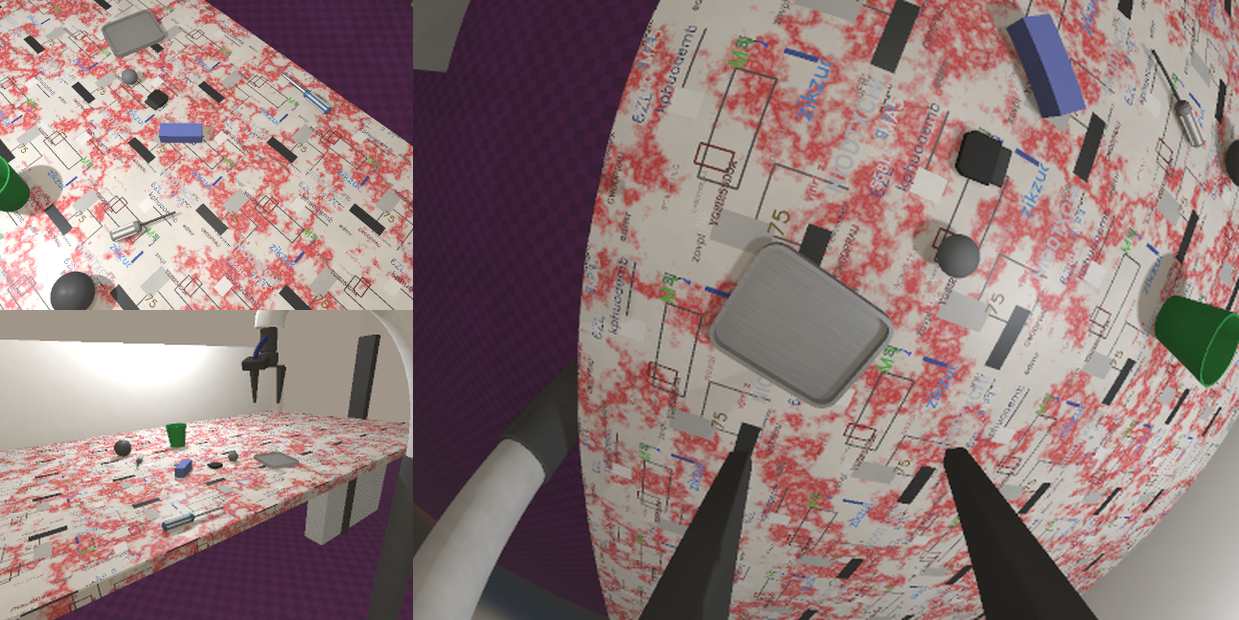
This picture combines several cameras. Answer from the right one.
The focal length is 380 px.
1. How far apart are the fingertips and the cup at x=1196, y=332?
I estimate 41.1 cm.
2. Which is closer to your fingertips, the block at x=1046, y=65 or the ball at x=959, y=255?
The ball is nearest.
